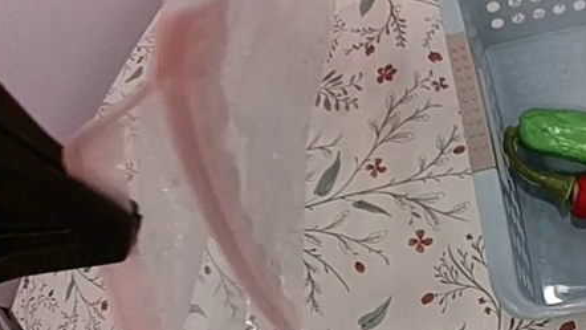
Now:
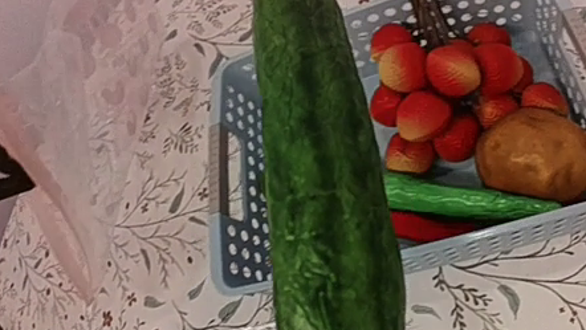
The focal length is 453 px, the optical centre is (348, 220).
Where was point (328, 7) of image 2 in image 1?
moved
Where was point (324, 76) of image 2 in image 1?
moved
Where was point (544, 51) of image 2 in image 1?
out of view
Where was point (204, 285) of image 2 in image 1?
[390, 307]
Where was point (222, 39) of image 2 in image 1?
out of view
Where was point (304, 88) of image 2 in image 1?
moved
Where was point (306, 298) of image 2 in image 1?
moved
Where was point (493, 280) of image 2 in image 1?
out of view
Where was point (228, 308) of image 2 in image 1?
out of view
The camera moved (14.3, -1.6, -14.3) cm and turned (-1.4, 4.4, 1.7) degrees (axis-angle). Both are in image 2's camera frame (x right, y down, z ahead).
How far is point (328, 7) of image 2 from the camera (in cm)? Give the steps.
Match in image 1: it moved, so can't triangulate
Depth ≈ 11.9 cm
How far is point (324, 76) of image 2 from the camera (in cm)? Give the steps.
Match in image 1: it moved, so can't triangulate
Depth ≈ 10.2 cm
